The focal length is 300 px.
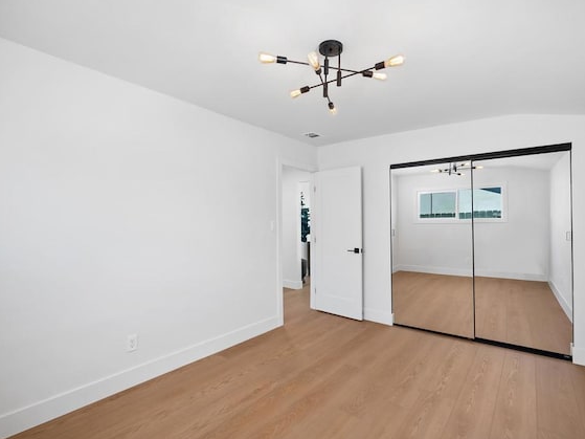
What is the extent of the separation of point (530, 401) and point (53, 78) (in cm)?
423

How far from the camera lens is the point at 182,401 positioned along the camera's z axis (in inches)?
93.9

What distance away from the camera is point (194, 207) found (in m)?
3.09

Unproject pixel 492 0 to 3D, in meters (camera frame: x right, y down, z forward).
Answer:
(0.99, -1.09, 1.45)

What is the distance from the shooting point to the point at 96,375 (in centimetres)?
242

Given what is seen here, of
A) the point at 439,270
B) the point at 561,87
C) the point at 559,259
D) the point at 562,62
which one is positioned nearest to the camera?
the point at 562,62

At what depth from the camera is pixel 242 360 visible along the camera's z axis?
119 inches

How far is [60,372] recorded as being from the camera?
225cm

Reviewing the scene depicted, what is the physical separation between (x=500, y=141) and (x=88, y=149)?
3932mm

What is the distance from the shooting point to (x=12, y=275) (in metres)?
2.07

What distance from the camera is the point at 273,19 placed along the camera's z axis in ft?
5.53

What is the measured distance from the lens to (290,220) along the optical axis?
236 inches

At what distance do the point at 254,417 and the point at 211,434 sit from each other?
0.30 m

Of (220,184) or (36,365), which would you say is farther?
(220,184)

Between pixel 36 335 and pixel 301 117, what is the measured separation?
116 inches

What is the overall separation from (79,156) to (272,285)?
2.46m

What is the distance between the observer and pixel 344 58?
6.73ft

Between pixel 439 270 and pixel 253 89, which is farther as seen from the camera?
pixel 439 270

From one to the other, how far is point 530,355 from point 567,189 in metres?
1.70

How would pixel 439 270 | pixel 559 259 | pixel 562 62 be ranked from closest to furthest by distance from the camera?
pixel 562 62 → pixel 559 259 → pixel 439 270

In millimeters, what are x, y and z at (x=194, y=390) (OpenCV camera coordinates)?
(-805, 1409, 2540)

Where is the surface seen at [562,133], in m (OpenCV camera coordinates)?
(2.67, -0.85, 2.84)

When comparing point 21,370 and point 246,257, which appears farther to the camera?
point 246,257
